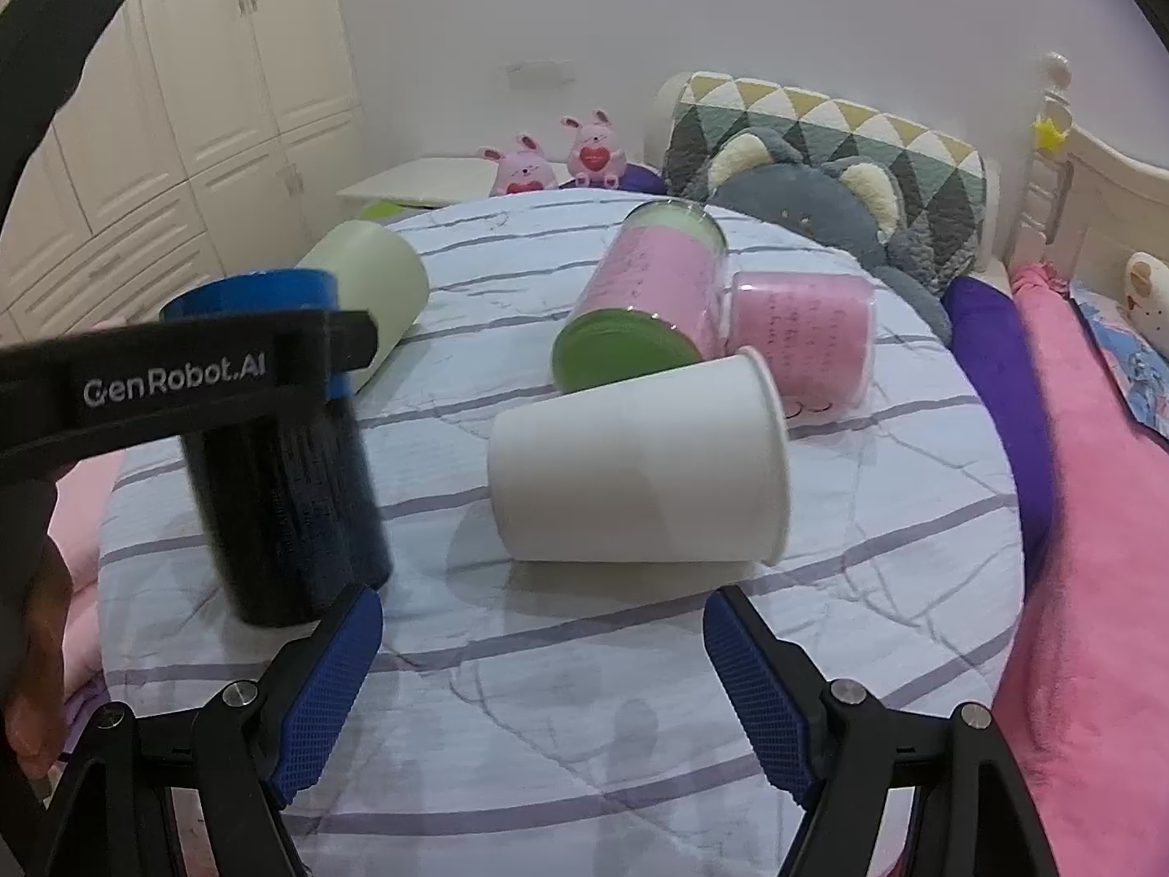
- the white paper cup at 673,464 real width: 0.056 m
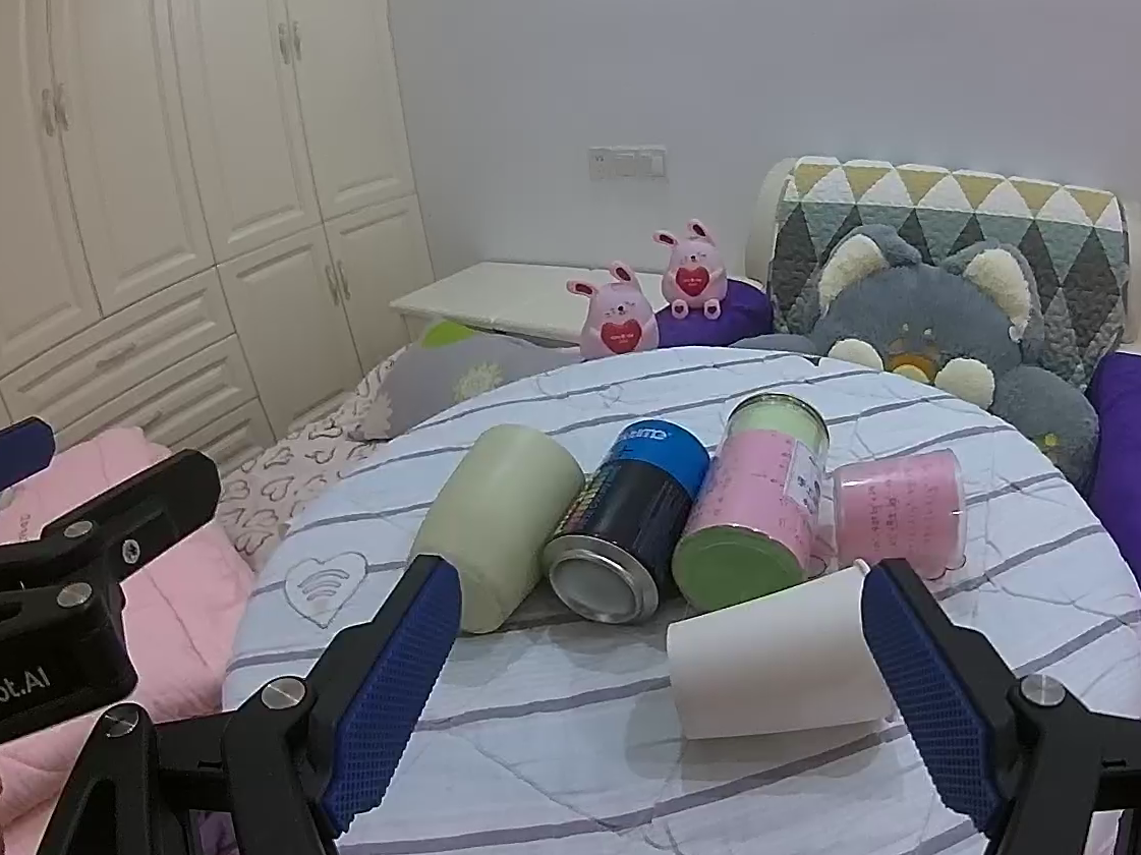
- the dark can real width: 0.056 m
